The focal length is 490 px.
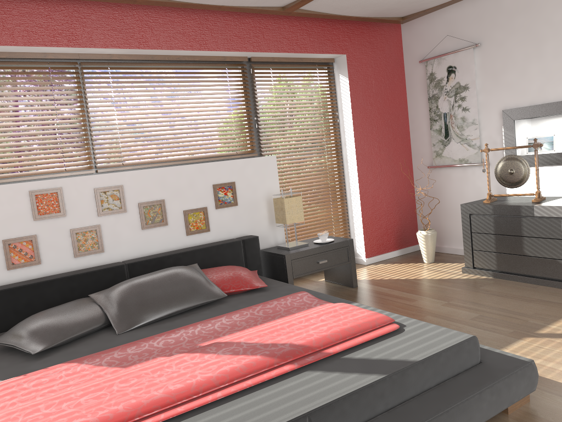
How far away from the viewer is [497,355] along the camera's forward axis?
218cm

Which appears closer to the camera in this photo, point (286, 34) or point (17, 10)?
point (17, 10)

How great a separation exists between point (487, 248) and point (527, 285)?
1.46ft

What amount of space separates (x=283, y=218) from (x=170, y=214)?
2.98 feet

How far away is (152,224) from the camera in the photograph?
12.0 ft

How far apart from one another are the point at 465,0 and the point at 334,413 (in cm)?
412

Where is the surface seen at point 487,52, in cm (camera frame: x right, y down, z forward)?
(186, -142, 437)

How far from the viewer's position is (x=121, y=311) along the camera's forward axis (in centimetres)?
278

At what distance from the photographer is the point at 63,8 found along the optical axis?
3.38 metres

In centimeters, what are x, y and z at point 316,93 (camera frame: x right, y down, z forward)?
(36, -118, 487)

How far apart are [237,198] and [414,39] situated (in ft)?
8.53

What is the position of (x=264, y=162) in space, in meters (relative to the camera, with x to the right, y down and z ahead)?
(-0.14, -0.42, 4.17)

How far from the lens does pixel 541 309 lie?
3184 mm

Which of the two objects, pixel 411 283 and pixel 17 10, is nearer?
pixel 17 10

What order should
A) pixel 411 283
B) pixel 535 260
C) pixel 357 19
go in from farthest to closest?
pixel 357 19
pixel 411 283
pixel 535 260

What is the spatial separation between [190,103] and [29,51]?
1229mm

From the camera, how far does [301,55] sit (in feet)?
15.0

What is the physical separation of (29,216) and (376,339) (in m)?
2.39

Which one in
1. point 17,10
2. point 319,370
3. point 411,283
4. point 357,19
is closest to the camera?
point 319,370

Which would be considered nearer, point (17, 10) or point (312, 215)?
point (17, 10)

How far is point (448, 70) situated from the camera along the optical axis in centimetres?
472

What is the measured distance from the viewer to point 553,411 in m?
2.02

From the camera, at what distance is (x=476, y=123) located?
4.56 metres
